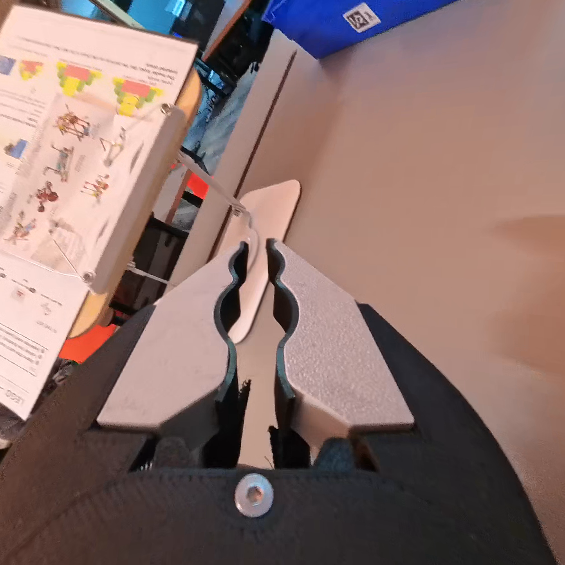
**In this picture, how far from the camera is the spot at <251, 121>? Answer in centimetres.**
63.8

**How much distance separates the camera from the spot at <47, 312>? Answer in centimetres.**
31.4

**What is the depth value of the spot at <275, 389>? Answer in centimetres.**
30.2

